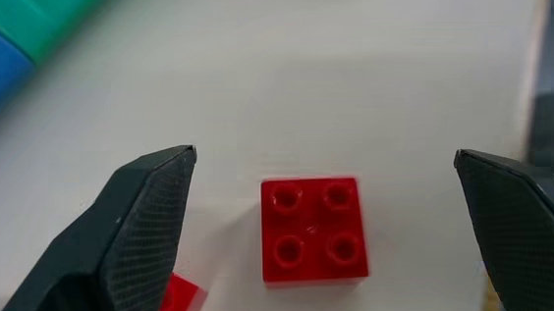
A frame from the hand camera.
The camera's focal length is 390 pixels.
If you scatter-plot the objects' pixel coordinates on matplotlib's default y-up axes without inverting them, which of the red block near x=311, y=219 or the small blue block near x=8, y=67 is plotted lower?
A. the small blue block
B. the red block
Answer: A. the small blue block
A person stands in front of the camera, facing it. Which of their hands, right or left, is farther from the small blue block near x=8, y=67?
A. right
B. left
Answer: B. left
If a box is put right beside the small blue block near x=8, y=67 on its left-hand side in the picture, is it horizontally closer to the red block near x=311, y=219 than the small blue block near x=8, y=67 is?
A. yes
B. no
Answer: B. no
